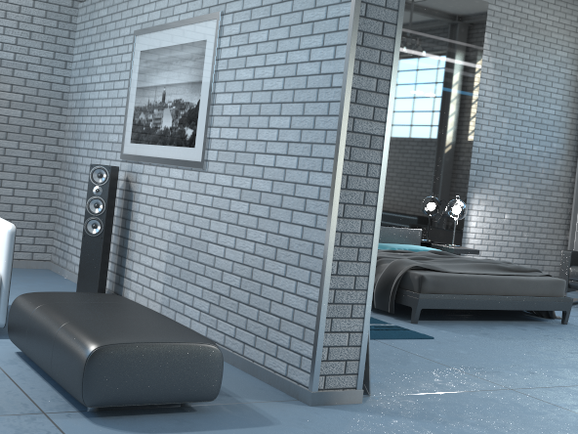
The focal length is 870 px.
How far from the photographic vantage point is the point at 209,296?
5.35m

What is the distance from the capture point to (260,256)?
4859 millimetres

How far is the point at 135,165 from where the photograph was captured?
21.5 ft

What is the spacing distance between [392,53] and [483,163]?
681 centimetres

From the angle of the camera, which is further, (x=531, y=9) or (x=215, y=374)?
(x=531, y=9)

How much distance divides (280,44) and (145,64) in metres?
1.94

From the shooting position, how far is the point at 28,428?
3.51 metres

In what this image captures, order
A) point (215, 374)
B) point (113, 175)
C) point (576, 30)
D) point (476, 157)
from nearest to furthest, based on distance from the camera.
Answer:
point (215, 374) < point (113, 175) < point (476, 157) < point (576, 30)

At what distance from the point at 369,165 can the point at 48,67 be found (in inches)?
180

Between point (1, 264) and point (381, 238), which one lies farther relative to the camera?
point (381, 238)

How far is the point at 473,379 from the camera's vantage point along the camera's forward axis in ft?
17.6

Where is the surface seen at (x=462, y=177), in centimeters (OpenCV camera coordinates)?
(211, -48, 1055)

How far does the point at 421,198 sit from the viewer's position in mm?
10238

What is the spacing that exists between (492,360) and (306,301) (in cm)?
218

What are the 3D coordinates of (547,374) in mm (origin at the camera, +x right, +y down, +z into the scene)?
(1707, 1040, 5777)

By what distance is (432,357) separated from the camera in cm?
594

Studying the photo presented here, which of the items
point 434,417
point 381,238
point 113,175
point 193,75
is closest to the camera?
point 434,417

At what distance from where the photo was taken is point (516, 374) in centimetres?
566

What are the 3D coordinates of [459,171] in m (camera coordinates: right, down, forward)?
(2.07, -0.55, 10.51)

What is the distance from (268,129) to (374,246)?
0.95m

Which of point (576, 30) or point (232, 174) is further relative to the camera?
point (576, 30)

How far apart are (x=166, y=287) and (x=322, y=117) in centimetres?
204

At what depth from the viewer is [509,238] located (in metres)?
11.3
